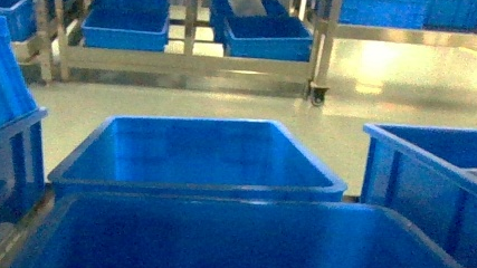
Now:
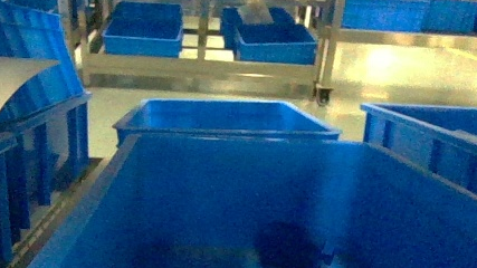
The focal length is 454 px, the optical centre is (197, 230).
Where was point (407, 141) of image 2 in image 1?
[421, 182]
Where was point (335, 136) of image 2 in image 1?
[338, 195]
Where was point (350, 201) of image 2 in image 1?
out of view
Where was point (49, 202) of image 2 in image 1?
out of view
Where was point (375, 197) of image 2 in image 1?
out of view
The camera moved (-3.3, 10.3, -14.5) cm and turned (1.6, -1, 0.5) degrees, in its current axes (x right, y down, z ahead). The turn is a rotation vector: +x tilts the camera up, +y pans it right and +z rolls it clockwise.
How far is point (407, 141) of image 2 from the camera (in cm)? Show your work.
Match in image 1: (421, 182)
Lens distortion: small
Corrected for the turn = (421, 182) rotated by (-1.6, 1, -0.5) degrees = (430, 192)
Parallax in y = 192 - 141 = 51 px
Pixels from centre = 192 - 230 = -38 px
Depth = (focal length × move down - pixels from centre × move ahead) / parallax = (454 × 10.3 - (-38) × (-14.5)) / 51 = (4676.2 - 551) / 51 = 4125.2 / 51 = 80.9 cm
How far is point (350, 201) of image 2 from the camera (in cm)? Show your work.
Match in image 1: out of view, so can't triangulate
Depth by eye ≈ 59.9 cm
